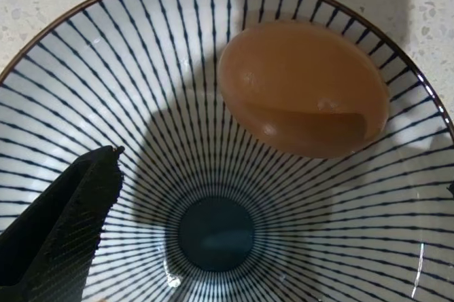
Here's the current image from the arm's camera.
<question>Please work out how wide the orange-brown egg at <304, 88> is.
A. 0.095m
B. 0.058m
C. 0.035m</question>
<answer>B. 0.058m</answer>
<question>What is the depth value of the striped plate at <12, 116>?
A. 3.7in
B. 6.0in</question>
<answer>B. 6.0in</answer>
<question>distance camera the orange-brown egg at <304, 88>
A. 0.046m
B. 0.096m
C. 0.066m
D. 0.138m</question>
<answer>D. 0.138m</answer>
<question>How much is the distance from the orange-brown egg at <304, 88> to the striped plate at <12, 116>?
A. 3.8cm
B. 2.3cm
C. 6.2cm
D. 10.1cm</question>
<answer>D. 10.1cm</answer>
